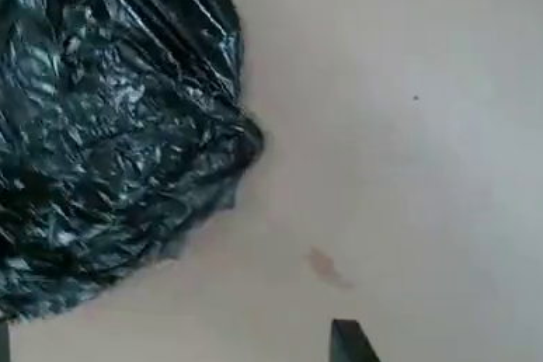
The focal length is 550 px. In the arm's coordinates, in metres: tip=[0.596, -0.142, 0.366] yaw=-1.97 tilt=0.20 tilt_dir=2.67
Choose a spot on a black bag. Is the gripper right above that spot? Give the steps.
Black bag: pixel (56, 115)
Going straight down, the gripper lands at: (203, 87)
Gap right in the image ≈ -0.137 m
Gap up in the image ≈ -0.031 m
Image right, in the arm's axes = (cos(yaw), sin(yaw)) = (cos(-1.97), sin(-1.97)) = (-0.389, -0.921)
Image up, in the arm's axes = (-sin(yaw), cos(yaw)) = (0.921, -0.389)
Move = gap right * image right + gap up * image up = -0.137 * (-0.389, -0.921) + (-0.031) * (0.921, -0.389) = (0.025, 0.138) m
Target = tip + move = (0.596, -0.142) + (0.025, 0.138) = (0.621, -0.004) m
Length of the move = sqrt(0.025^2 + 0.138^2) = 0.140 m
Lined up (within 0.02 m)? 0.140 >= 0.02, so no
